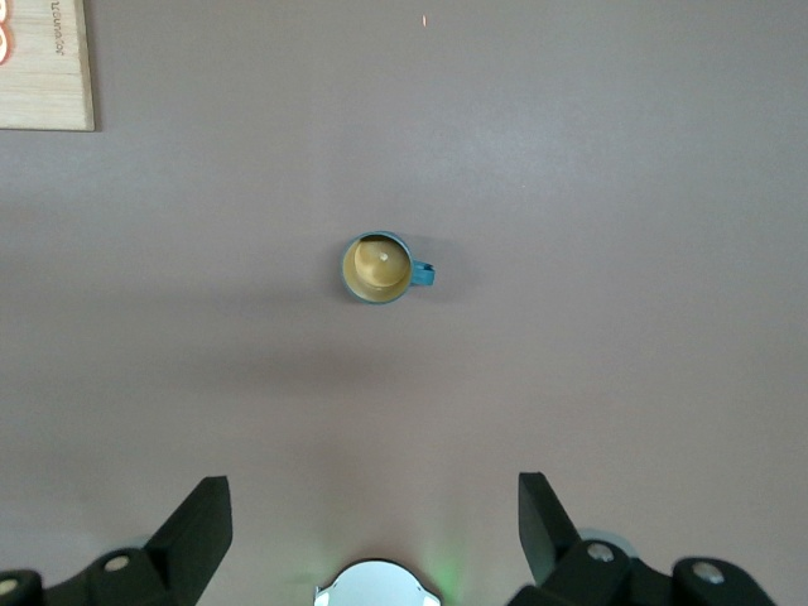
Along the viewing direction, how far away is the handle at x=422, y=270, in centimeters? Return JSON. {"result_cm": 57.1}
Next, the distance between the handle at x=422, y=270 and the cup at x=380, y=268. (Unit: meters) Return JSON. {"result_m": 0.072}
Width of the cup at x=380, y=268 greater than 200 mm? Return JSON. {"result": false}
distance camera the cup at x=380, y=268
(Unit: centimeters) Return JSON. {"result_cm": 62.1}
